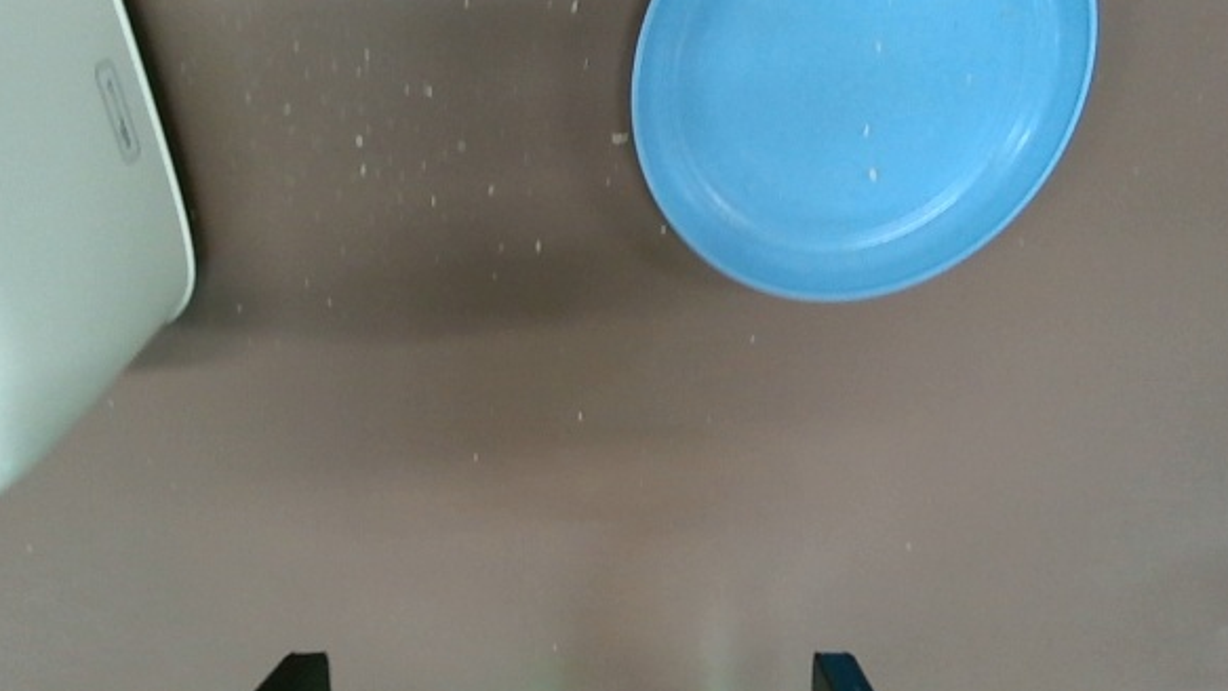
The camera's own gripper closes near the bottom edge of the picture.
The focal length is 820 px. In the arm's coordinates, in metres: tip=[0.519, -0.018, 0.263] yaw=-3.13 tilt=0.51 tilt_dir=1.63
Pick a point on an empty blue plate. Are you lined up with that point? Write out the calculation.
Empty blue plate: pixel (873, 68)
Spot straight below the gripper: (583, 170)
Offset right in the picture ≈ 0.132 m
Offset up in the picture ≈ 0.044 m
Picture right, in the arm's axes = (cos(yaw), sin(yaw)) = (cos(-3.13), sin(-3.13)) = (-1.000, -0.012)
Picture up, in the arm's axes = (-sin(yaw), cos(yaw)) = (0.012, -1.000)
Move = offset right * picture right + offset up * picture up = 0.132 * (-1.000, -0.012) + 0.044 * (0.012, -1.000) = (-0.131, -0.046) m
Target = tip + move = (0.519, -0.018) + (-0.131, -0.046) = (0.388, -0.064) m
Distance to move = sqrt((-0.131)^2 + (-0.046)^2) = 0.139 m
Lined up (within 0.02 m)? 0.139 >= 0.02, so no
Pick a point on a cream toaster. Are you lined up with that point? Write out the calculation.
Cream toaster: pixel (30, 203)
Spot straight below the gripper: (583, 170)
Offset right in the picture ≈ -0.183 m
Offset up in the picture ≈ 0.038 m, after correcting for the viewing angle (in raw pixels, the point is below the landing spot)
Picture right, in the arm's axes = (cos(yaw), sin(yaw)) = (cos(-3.13), sin(-3.13)) = (-1.000, -0.012)
Picture up, in the arm's axes = (-sin(yaw), cos(yaw)) = (0.012, -1.000)
Move = offset right * picture right + offset up * picture up = -0.183 * (-1.000, -0.012) + 0.038 * (0.012, -1.000) = (0.183, -0.036) m
Target = tip + move = (0.519, -0.018) + (0.183, -0.036) = (0.702, -0.054) m
Distance to move = sqrt(0.183^2 + (-0.036)^2) = 0.187 m
Lined up (within 0.02 m)? 0.187 >= 0.02, so no
